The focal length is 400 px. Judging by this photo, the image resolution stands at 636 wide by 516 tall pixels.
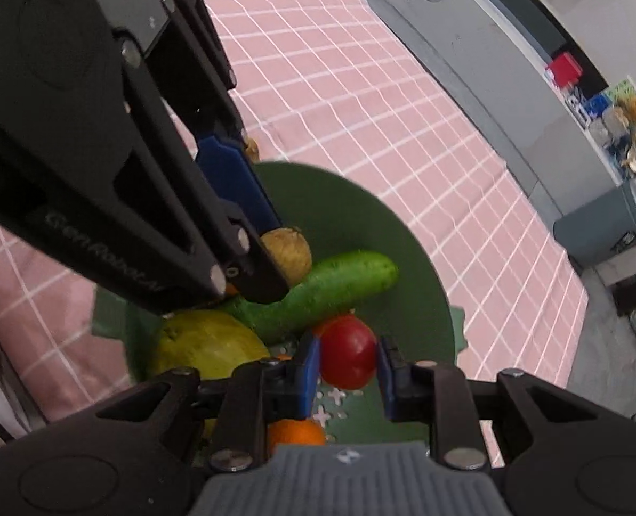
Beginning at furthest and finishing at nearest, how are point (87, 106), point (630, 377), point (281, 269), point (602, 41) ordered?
point (630, 377), point (602, 41), point (281, 269), point (87, 106)

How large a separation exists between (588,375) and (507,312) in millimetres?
1169

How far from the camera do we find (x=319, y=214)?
258mm

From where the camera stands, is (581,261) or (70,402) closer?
(70,402)

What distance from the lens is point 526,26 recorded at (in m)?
1.386

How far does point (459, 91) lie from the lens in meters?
1.460

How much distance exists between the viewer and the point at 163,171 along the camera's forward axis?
81 mm

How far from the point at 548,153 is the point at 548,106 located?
0.197 metres

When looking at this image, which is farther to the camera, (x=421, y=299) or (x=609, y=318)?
(x=609, y=318)

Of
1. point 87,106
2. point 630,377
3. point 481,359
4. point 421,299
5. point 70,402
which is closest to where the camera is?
point 87,106

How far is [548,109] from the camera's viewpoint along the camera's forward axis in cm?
130.6

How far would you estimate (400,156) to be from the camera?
0.412m

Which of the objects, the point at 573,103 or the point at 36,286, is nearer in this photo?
the point at 36,286

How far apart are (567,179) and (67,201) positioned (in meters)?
1.731

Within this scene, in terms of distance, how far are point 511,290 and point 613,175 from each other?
1321 millimetres

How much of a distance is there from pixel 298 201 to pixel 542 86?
4.904 ft

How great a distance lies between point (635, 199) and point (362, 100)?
1233mm

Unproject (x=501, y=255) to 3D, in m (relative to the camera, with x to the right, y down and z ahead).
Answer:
(0.215, -0.002, 0.435)

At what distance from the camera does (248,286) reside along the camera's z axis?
0.129 metres

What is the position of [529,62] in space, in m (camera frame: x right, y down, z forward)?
(0.810, -0.764, 1.258)

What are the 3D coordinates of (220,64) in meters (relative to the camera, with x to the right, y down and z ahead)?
(-0.037, -0.070, 0.131)

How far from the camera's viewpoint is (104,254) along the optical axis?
0.065 metres

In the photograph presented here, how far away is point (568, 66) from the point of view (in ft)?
4.157
